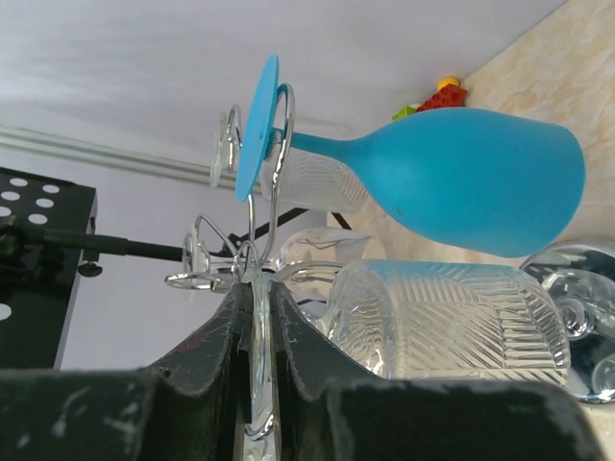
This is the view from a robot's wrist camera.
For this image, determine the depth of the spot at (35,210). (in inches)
21.0 in.
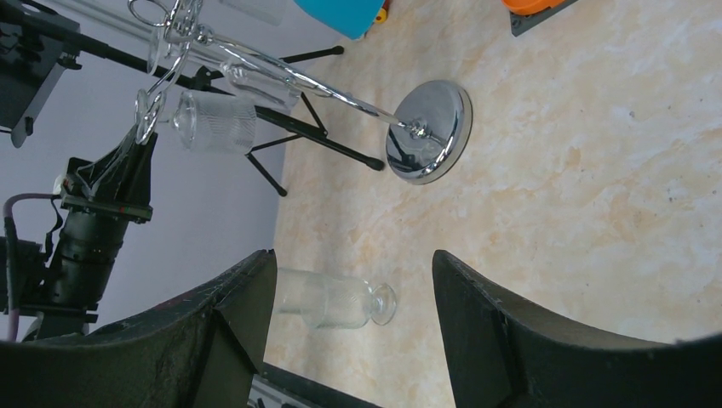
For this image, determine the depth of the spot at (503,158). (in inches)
16.3 in.
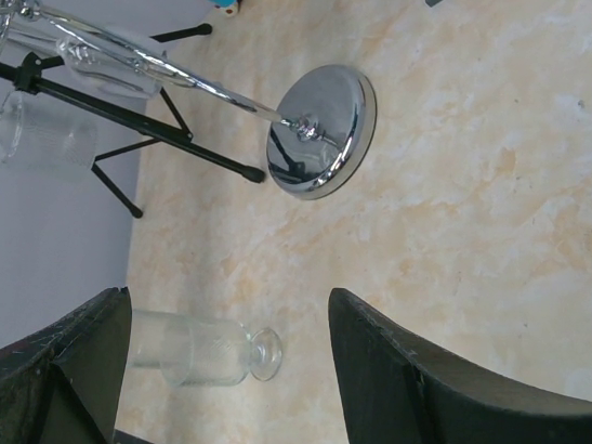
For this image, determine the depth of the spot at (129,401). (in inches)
28.6 in.
